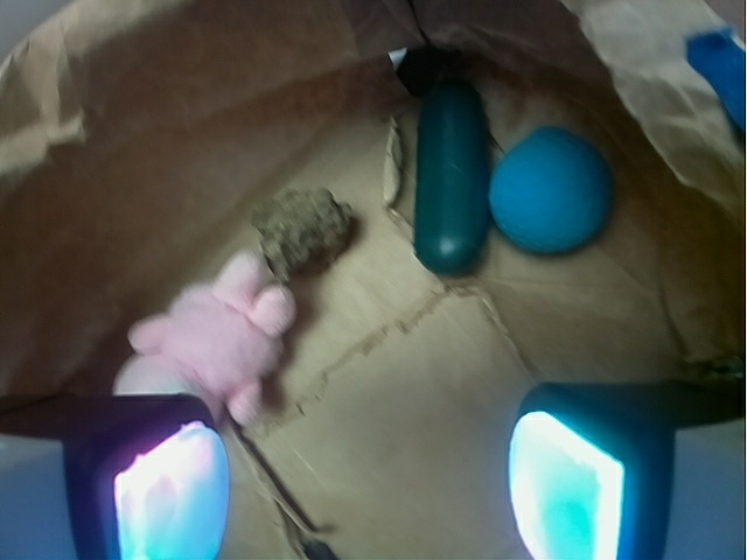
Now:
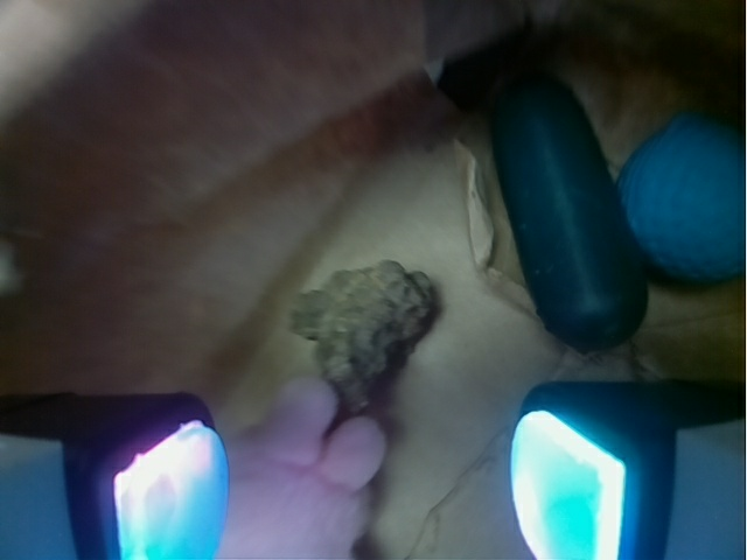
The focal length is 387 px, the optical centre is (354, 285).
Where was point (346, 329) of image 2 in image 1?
[284, 226]
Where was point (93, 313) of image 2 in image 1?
[119, 181]
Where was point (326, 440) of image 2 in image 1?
[256, 296]
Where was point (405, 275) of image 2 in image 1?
[333, 202]
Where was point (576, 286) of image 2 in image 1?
[437, 228]
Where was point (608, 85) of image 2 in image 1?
[515, 98]
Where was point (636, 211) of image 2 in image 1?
[494, 189]
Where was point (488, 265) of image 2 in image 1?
[390, 206]
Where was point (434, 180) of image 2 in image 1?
[381, 144]
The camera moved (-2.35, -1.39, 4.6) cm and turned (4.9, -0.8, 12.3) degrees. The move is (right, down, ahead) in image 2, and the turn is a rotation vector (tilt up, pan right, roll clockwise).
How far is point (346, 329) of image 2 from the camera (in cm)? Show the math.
Same point in image 1: (284, 226)
Lens distortion: small
Corrected for the turn = (284, 226) rotated by (-4.9, 0.8, -12.3) degrees = (283, 275)
Parallax in x = 283 - 346 = -63 px
Pixels from centre = 283 - 354 = -71 px
Depth = (focal length * move right - pixels from centre * move ahead) / parallax = (387 * (-2.35) - (-71) * 4.6) / (-63) = (-909.45 - (-326.6)) / (-63) = -582.85 / (-63) = 9.3 cm
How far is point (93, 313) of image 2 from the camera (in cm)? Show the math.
Same point in image 1: (119, 181)
Lens distortion: too large to triangulate
Depth ~ 9.2 cm
